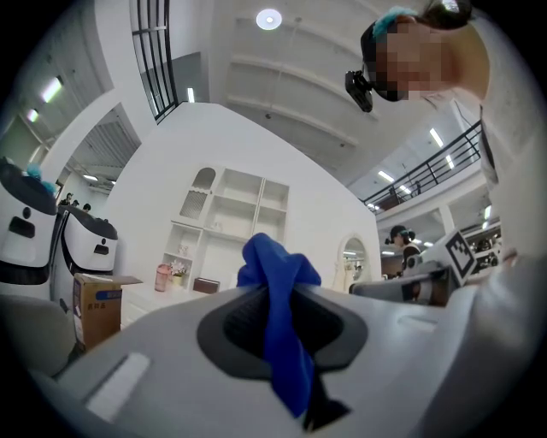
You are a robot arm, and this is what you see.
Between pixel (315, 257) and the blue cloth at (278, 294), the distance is 146 cm.
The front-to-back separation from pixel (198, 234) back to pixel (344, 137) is 337 cm.
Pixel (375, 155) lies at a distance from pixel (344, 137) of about 152 cm.
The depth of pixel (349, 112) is 369 cm.
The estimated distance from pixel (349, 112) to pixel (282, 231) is 554 cm.
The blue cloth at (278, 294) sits 10 cm from the camera.
